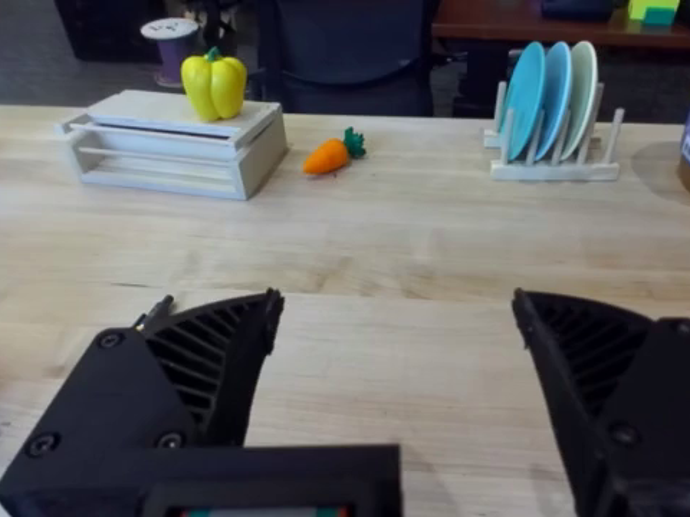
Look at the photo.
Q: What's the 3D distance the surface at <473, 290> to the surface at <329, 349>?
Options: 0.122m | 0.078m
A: 0.122m
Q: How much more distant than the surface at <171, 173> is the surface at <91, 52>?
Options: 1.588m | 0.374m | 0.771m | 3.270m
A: 3.270m
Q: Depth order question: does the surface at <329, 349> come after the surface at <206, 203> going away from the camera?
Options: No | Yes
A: No
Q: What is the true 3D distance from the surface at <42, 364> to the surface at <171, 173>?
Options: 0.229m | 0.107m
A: 0.229m
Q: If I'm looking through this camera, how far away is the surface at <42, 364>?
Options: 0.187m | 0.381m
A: 0.381m
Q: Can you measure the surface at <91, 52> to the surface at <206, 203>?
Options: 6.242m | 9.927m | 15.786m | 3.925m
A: 3.925m
